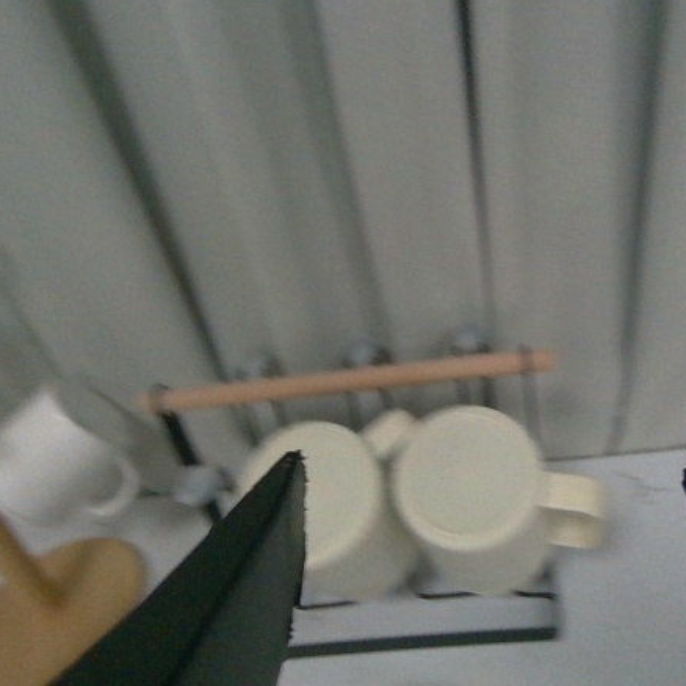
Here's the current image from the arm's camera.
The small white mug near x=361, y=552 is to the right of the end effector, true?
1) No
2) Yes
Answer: 1
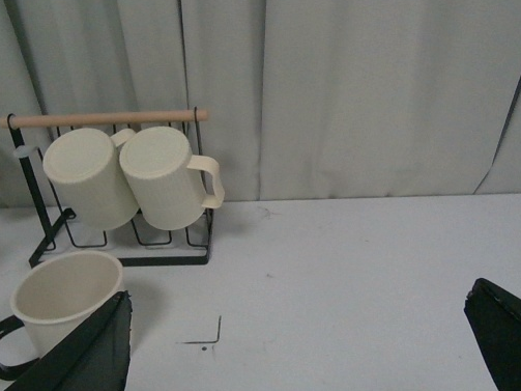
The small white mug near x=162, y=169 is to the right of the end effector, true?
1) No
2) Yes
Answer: 1
